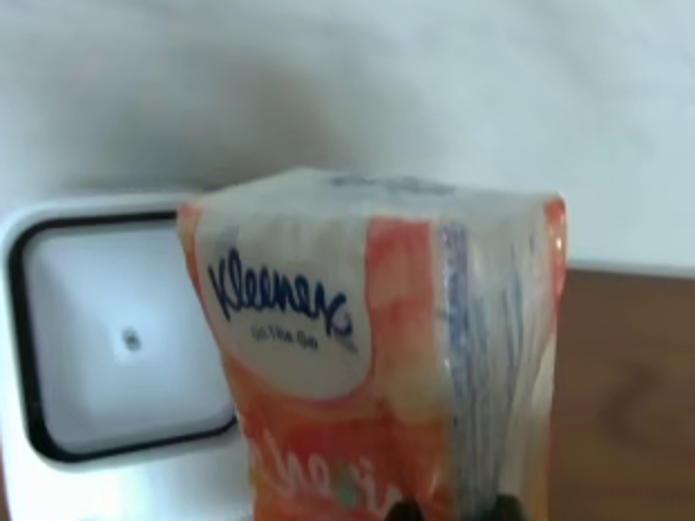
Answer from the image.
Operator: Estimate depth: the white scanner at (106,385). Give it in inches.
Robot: Roughly 10.2in.
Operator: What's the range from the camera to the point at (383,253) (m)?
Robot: Roughly 0.080m.
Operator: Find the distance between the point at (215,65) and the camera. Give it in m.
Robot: Roughly 0.269m.
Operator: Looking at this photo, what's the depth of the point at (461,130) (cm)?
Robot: Roughly 30.3cm.
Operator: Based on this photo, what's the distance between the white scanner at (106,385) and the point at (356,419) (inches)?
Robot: Roughly 7.4in.
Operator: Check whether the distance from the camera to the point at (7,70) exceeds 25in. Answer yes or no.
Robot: No.
